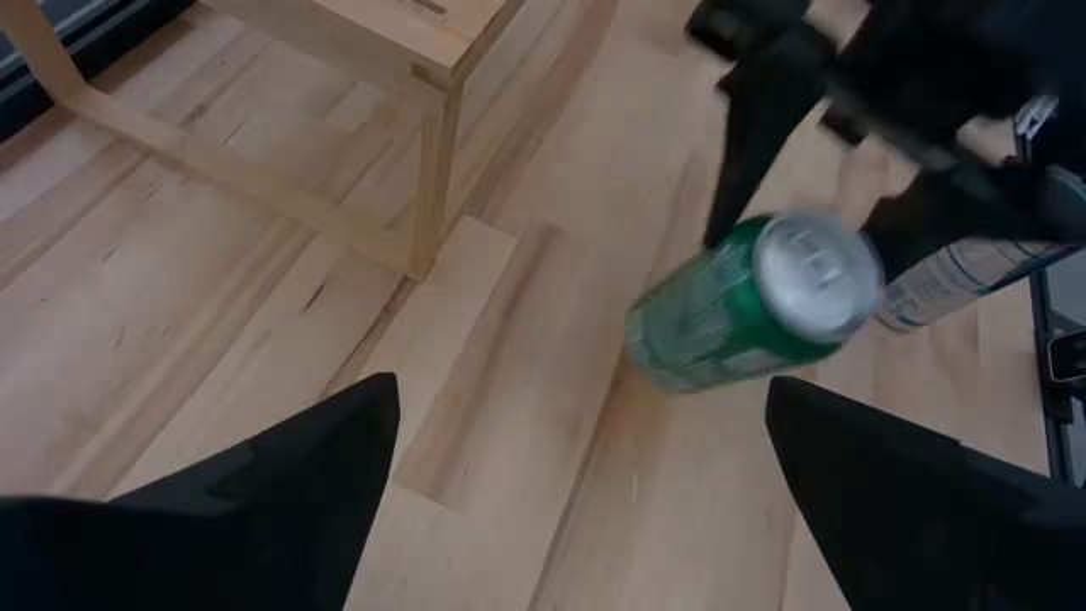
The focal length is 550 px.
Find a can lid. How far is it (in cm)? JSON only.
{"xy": [817, 263], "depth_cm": 20.6}
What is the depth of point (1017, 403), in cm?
43.1
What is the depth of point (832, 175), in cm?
49.4
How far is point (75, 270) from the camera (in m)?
0.29
